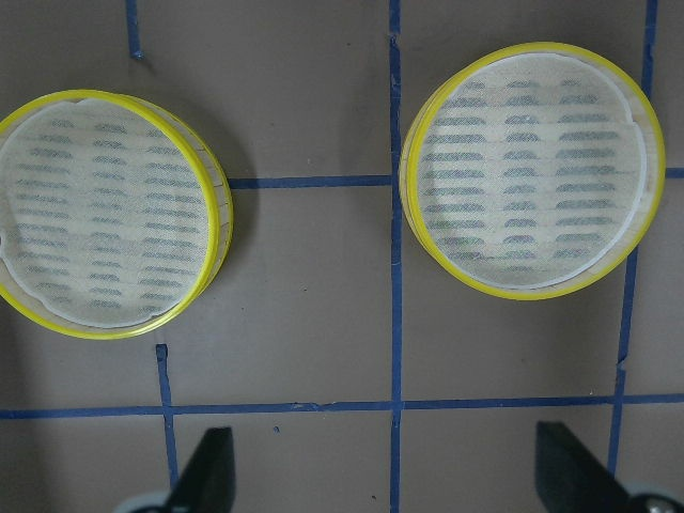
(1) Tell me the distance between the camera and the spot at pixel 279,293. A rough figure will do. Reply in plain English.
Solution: Close to 50 cm.
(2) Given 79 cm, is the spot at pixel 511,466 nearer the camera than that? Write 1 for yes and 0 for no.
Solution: 1
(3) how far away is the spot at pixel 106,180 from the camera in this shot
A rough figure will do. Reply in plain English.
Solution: Approximately 45 cm.
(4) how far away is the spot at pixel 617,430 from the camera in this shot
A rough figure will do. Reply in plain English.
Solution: Somewhere near 53 cm.
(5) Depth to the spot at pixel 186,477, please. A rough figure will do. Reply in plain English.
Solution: About 12 cm from the camera.
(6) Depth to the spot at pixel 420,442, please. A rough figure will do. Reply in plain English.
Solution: I'd say 53 cm.
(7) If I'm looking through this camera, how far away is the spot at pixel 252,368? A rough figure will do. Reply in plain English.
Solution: It's roughly 52 cm from the lens.
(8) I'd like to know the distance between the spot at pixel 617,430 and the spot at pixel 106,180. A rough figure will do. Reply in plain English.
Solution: ~57 cm
